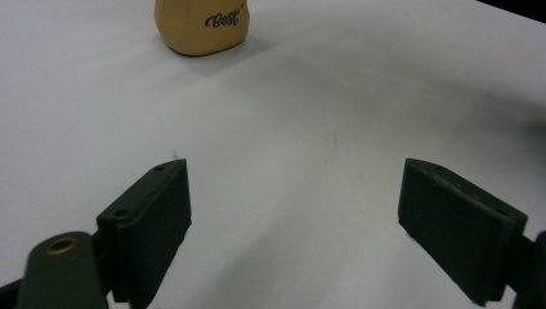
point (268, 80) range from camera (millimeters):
244
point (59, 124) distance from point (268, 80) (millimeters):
156
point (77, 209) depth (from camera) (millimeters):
149
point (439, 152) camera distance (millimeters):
214
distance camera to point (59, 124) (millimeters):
184
